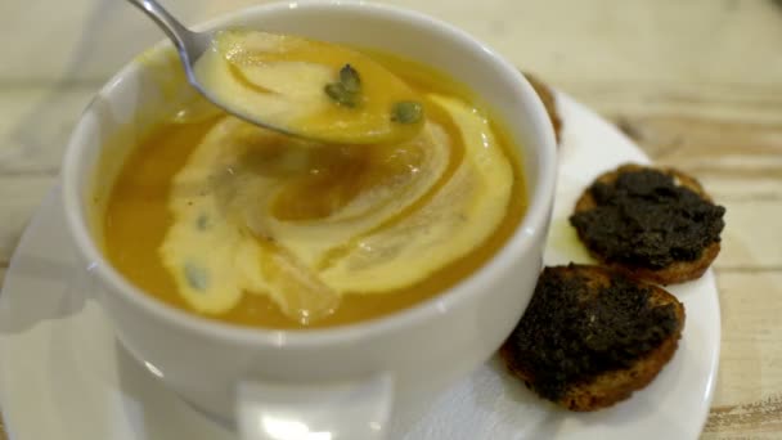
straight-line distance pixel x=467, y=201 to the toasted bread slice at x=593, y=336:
4 centimeters.
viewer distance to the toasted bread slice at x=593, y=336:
26 centimeters.
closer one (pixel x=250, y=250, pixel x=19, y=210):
Pixel x=250, y=250.
